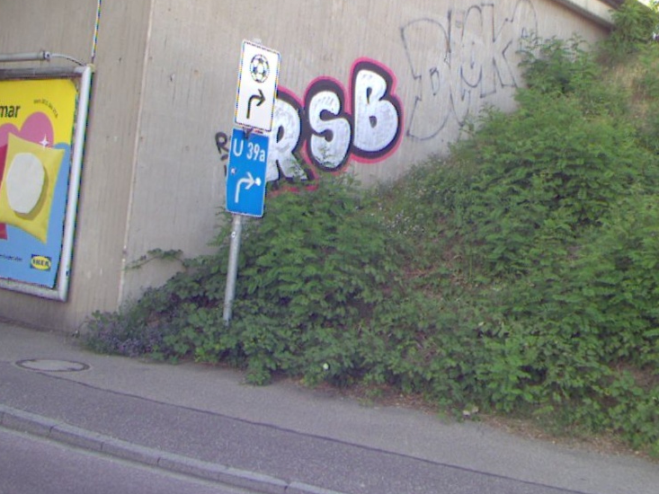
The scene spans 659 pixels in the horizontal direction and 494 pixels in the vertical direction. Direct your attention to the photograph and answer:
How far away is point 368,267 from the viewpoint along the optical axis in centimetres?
1096

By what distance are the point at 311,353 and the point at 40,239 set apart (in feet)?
14.2

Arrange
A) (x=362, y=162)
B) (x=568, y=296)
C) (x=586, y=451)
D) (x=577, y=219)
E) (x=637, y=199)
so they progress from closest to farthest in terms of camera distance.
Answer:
(x=586, y=451)
(x=568, y=296)
(x=637, y=199)
(x=577, y=219)
(x=362, y=162)

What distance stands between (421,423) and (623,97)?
331 inches

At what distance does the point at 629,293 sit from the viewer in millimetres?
8761

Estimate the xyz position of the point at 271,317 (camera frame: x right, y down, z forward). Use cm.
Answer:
(-66, 78, 1013)

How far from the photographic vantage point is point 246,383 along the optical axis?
28.3ft

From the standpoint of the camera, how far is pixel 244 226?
10301 millimetres

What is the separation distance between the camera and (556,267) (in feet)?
31.1

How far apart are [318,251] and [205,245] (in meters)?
1.46

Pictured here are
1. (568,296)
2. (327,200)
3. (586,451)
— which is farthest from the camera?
(327,200)

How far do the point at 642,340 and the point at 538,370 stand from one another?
1241mm

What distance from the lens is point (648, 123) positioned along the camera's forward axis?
12.6 metres

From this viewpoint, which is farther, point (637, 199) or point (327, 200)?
point (327, 200)

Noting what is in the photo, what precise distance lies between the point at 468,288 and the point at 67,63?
18.4 feet

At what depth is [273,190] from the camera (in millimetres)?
11749

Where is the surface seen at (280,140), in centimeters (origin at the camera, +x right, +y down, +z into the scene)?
(-64, -134, 1169)

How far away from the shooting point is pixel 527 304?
9110mm

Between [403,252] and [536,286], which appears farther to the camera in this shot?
[403,252]

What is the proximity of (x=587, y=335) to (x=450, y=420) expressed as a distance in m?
1.82

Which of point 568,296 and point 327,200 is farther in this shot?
point 327,200

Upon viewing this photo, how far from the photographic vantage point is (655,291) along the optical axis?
8855 millimetres

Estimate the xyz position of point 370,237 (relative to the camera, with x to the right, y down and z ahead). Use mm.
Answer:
(525, -115, 11079)
